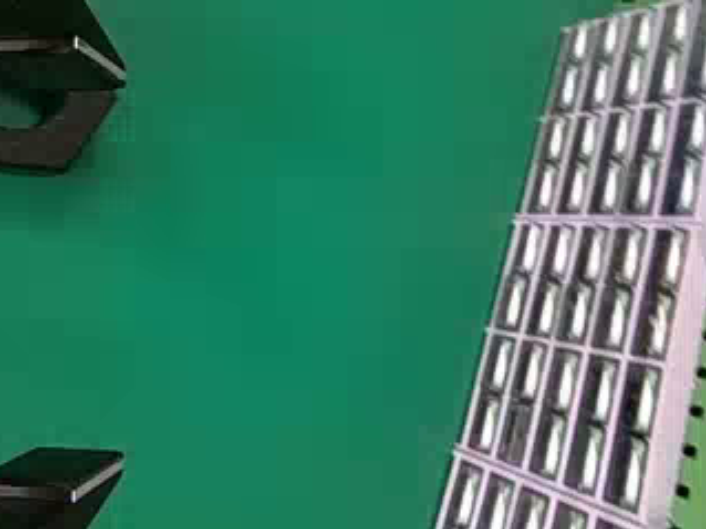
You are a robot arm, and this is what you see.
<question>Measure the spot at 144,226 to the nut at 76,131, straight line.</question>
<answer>Roughly 9.0 centimeters</answer>
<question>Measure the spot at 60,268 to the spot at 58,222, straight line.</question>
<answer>Roughly 2.8 centimeters</answer>
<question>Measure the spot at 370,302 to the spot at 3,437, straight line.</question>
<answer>Roughly 31.5 centimeters</answer>
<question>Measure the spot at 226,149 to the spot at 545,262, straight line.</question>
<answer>Roughly 44.6 centimeters</answer>
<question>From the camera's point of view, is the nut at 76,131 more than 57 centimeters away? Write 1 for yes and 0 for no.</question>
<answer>0</answer>
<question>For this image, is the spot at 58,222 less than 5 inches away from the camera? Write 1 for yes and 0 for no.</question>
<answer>0</answer>
